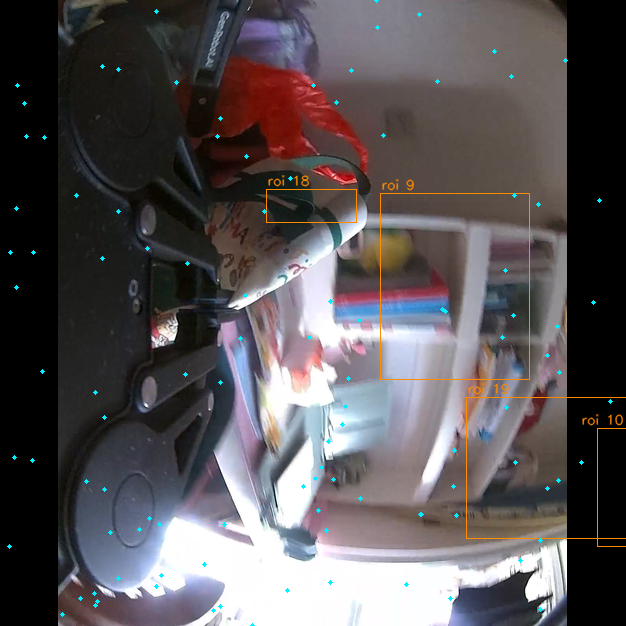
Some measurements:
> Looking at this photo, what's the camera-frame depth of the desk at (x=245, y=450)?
47.5 centimetres.
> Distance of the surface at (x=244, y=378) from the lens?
43.6 centimetres.
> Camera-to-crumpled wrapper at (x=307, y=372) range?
52.0 centimetres.
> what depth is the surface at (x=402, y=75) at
63.4 centimetres.
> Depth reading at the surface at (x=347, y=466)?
106.5 centimetres.
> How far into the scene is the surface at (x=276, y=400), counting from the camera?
54.0 centimetres.
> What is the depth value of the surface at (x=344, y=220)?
14.3 centimetres.
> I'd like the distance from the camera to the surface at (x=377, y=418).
92.9 centimetres.
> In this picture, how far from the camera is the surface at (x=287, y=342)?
54.6 centimetres.
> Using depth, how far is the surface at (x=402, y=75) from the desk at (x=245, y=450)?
106.3 centimetres.
